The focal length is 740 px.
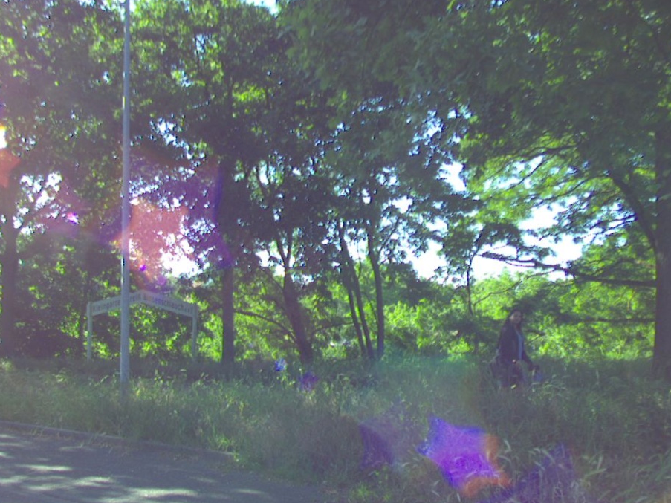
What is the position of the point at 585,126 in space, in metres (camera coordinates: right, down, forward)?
(2.77, -1.35, 9.11)

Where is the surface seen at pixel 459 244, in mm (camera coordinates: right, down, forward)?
(3516, -145, 22477)

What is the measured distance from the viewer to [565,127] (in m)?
9.49

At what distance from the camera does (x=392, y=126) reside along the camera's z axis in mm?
4891

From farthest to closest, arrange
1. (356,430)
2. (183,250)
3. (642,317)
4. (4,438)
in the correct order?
(642,317) > (183,250) > (4,438) > (356,430)

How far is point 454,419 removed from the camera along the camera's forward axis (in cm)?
595

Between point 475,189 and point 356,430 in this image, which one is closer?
point 356,430

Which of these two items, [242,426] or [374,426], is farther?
[242,426]

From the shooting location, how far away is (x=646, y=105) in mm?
6090

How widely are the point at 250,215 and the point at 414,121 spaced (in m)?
10.5

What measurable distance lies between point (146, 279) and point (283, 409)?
2141 centimetres

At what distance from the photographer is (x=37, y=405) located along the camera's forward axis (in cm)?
1021

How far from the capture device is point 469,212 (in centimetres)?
2656

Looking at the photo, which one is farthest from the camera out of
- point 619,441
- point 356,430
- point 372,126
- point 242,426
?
point 242,426

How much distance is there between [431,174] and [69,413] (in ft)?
21.4

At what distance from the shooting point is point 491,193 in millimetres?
27260

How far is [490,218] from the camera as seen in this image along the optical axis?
90.8 ft

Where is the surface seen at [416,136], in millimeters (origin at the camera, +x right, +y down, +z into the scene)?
(488, -699, 4895)

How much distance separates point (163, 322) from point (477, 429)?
70.9ft

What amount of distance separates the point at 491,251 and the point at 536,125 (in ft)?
45.2

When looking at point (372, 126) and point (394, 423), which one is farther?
point (394, 423)

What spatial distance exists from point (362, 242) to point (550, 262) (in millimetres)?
6947

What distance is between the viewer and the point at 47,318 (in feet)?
82.7
